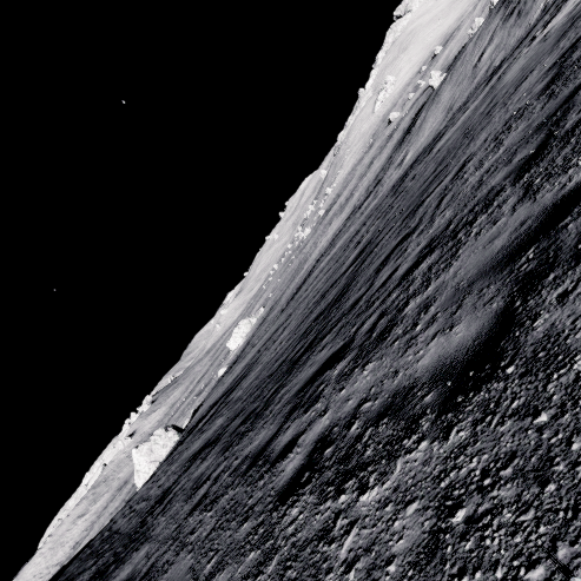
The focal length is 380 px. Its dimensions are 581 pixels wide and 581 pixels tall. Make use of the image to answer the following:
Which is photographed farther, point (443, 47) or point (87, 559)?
point (443, 47)

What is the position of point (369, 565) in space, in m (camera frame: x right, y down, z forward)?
(0.44, 1.54, 1.99)

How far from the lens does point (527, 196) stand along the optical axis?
173 inches

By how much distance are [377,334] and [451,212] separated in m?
3.22

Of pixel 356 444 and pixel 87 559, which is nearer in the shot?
pixel 356 444

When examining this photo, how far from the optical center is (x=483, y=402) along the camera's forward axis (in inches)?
88.9

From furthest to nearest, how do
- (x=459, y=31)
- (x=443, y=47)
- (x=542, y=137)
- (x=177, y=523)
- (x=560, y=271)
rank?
(x=443, y=47) > (x=459, y=31) > (x=177, y=523) > (x=542, y=137) > (x=560, y=271)

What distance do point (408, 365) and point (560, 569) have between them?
2.38m

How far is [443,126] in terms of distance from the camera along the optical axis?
24552 mm

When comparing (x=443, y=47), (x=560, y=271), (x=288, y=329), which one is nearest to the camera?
(x=560, y=271)

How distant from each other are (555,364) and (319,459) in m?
2.38

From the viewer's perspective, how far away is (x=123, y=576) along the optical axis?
743 cm

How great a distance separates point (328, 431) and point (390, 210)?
13.7 m

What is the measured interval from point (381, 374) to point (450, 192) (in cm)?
577

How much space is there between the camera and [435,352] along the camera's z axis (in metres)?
3.32

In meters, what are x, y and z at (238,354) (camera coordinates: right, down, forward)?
(-7.05, 8.86, 50.81)

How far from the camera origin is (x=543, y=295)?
8.56 ft

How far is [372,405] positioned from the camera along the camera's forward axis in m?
3.57

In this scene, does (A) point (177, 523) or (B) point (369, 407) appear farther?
(A) point (177, 523)

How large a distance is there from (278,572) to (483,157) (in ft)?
27.6

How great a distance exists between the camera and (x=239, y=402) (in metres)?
13.4

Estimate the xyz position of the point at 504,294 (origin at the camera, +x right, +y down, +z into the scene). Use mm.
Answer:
(1746, 42, 3083)

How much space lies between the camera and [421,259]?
6.32 metres
